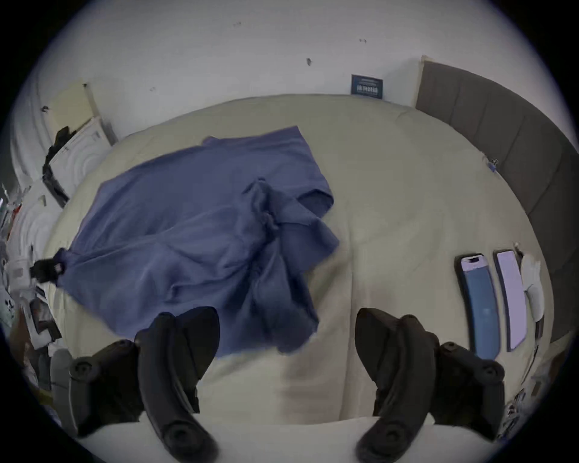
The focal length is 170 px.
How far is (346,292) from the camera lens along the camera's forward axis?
14.2 cm

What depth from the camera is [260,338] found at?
0.473ft

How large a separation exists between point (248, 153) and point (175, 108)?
102.7 cm

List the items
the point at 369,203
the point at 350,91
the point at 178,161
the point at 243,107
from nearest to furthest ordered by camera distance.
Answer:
1. the point at 369,203
2. the point at 178,161
3. the point at 243,107
4. the point at 350,91

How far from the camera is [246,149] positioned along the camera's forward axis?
0.279m

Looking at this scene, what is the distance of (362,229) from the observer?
0.178 meters

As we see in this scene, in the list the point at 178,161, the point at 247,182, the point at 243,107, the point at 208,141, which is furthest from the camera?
the point at 243,107

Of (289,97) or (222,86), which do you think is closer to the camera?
(289,97)

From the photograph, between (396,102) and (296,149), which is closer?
(296,149)

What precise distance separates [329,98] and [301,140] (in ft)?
1.638

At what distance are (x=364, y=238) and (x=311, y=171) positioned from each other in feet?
0.403

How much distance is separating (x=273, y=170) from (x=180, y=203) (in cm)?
18.4

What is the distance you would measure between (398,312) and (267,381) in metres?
0.129

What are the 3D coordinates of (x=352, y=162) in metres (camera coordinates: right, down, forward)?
(0.100, -0.110, 0.249)

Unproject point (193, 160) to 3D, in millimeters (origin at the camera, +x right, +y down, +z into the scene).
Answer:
(-218, -163, 329)

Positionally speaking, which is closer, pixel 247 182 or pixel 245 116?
pixel 247 182

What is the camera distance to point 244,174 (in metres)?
0.241

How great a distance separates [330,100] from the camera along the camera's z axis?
53.4cm

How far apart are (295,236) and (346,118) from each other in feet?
1.256

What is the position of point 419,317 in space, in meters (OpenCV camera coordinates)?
(0.124, 0.081, 0.119)

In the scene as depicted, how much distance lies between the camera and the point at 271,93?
2.339ft

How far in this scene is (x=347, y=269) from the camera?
0.505ft

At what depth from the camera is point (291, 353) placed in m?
0.116
